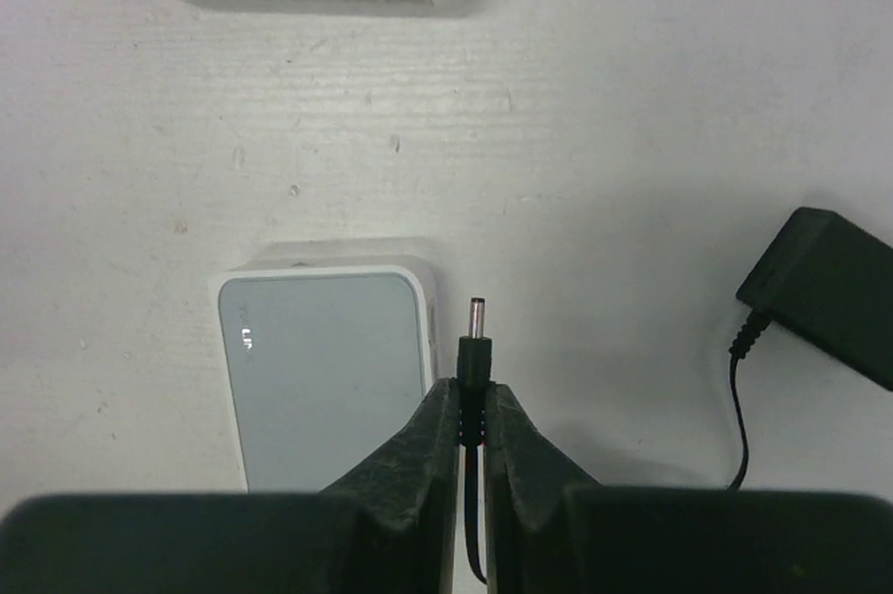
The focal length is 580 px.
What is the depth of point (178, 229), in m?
0.201
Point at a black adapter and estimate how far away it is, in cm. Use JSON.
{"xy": [836, 286], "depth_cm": 17.0}
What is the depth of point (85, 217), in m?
0.203
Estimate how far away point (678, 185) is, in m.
0.185
